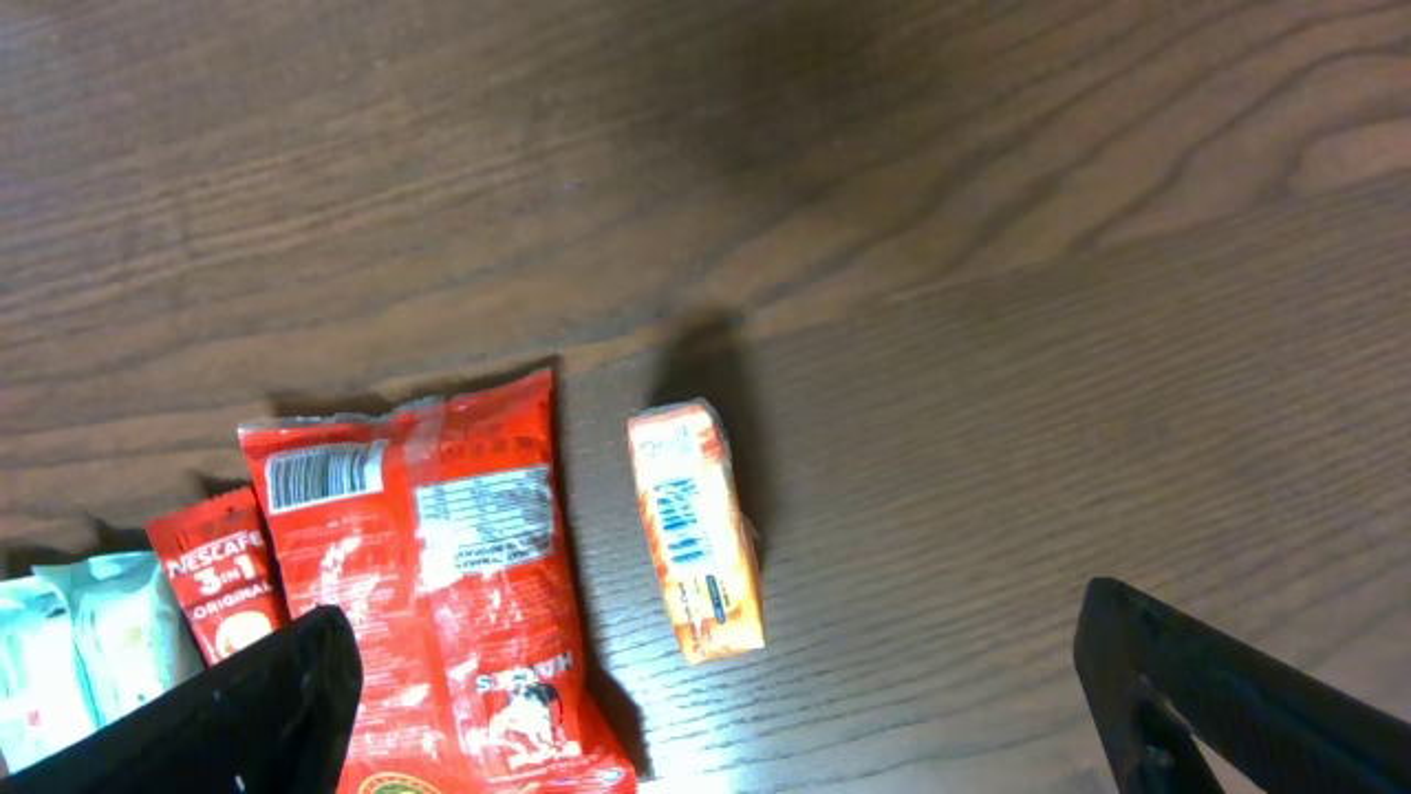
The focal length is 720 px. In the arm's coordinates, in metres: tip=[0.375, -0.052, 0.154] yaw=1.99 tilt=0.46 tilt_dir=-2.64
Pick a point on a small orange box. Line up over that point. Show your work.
Small orange box: at (697, 537)
Going straight down, the gripper lands at: (715, 526)
Error right in the image ≈ -0.005 m
Error up in the image ≈ -0.003 m
Image right, in the arm's axes = (cos(yaw), sin(yaw)) = (cos(1.99), sin(1.99)) = (-0.407, 0.913)
Image up, in the arm's axes = (-sin(yaw), cos(yaw)) = (-0.913, -0.407)
Move = error right × image right + error up × image up = -0.005 × (-0.407, 0.913) + (-0.003) × (-0.913, -0.407) = (0.005, -0.003) m
New position = tip + move = (0.375, -0.052) + (0.005, -0.003) = (0.380, -0.055) m
Distance to move = √(0.005² + (-0.003)²) = 0.006 m
Lined up already (within 0.02 m)? 0.006 < 0.02, so yes
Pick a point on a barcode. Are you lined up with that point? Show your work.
Barcode: at (316, 475)
Going straight down, the gripper lands at: (715, 526)
Error right in the image ≈ -0.133 m
Error up in the image ≈ 0.010 m
Image right, in the arm's axes = (cos(yaw), sin(yaw)) = (cos(1.99), sin(1.99)) = (-0.407, 0.913)
Image up, in the arm's axes = (-sin(yaw), cos(yaw)) = (-0.913, -0.407)
Move = error right × image right + error up × image up = -0.133 × (-0.407, 0.913) + 0.010 × (-0.913, -0.407) = (0.045, -0.125) m
New position = tip + move = (0.375, -0.052) + (0.045, -0.125) = (0.420, -0.177) m
Distance to move = √(0.045² + (-0.125)²) = 0.133 m
Lined up (within 0.02 m)? 0.133 ≥ 0.02, so no
